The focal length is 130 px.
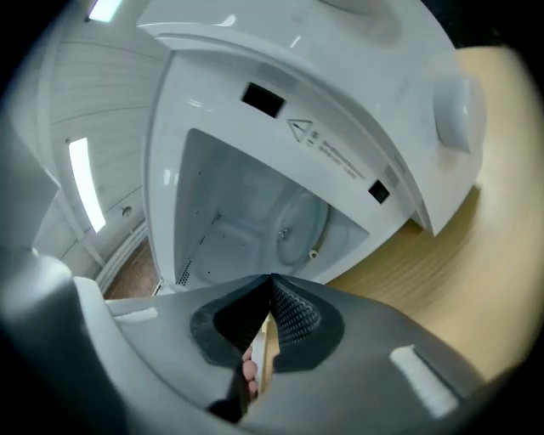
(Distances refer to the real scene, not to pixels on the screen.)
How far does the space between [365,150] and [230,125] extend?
0.08 meters

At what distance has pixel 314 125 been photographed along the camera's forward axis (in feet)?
0.20

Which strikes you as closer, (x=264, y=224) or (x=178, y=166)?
(x=178, y=166)

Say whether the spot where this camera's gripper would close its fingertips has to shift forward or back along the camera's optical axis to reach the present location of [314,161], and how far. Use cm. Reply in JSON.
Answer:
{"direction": "back", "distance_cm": 3.4}

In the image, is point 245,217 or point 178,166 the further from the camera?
point 245,217

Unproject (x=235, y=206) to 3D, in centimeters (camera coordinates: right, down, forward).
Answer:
(-11.4, -2.7, 39.1)

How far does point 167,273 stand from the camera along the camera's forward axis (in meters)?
0.17

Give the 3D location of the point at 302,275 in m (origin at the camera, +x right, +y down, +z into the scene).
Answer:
(0.043, 0.088, 0.175)

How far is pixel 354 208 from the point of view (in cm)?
9.1

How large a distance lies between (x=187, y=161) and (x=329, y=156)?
10.1cm

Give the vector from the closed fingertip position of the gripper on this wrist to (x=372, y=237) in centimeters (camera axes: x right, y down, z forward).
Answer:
(10.8, -3.1, 0.3)

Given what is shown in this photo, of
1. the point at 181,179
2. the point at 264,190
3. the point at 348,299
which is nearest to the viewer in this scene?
the point at 348,299

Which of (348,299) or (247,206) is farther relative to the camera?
(247,206)

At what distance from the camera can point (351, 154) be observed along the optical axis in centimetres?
6.8

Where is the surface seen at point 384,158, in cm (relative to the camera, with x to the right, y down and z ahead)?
(7.7, -3.9, 6.7)

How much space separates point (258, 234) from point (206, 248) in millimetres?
179

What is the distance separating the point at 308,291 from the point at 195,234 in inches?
11.21

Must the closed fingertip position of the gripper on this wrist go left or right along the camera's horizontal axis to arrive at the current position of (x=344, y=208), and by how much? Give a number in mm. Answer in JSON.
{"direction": "right", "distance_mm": 63}

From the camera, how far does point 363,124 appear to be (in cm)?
5.7

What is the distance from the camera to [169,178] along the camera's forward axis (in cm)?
8.2

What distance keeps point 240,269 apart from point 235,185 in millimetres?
235

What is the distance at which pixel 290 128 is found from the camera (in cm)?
6.2

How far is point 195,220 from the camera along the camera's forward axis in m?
0.25

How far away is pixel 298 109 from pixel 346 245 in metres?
0.13

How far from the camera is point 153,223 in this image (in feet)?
0.36

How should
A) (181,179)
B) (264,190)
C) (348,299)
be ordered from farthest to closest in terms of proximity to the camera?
(264,190) > (181,179) > (348,299)

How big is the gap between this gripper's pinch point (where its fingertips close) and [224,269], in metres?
0.25
